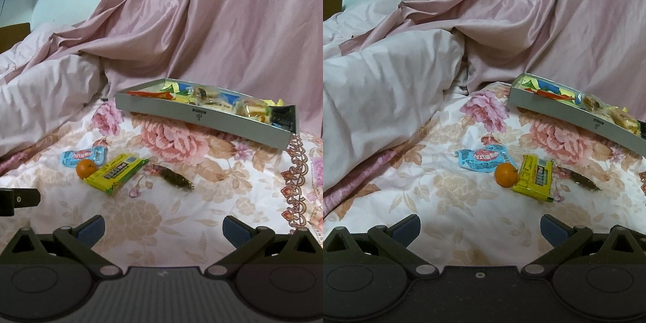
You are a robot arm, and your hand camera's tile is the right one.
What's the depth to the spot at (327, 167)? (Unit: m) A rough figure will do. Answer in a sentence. The depth of the spot at (327, 167) is 0.15 metres.
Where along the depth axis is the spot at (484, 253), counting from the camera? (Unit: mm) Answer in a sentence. The z-distance from the camera to the spot at (484, 253) is 179 millimetres.
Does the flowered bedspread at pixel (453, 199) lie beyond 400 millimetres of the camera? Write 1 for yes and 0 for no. 0
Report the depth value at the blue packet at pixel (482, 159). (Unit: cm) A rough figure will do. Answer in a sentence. The z-distance from the camera to the blue packet at pixel (482, 159) is 29 centimetres.
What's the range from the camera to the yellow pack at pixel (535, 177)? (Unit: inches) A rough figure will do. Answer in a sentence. The yellow pack at pixel (535, 177) lies at roughly 11 inches from the camera.
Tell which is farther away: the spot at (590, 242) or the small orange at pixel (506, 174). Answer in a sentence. Of the spot at (590, 242) and the small orange at pixel (506, 174), the camera is farther from the small orange at pixel (506, 174).
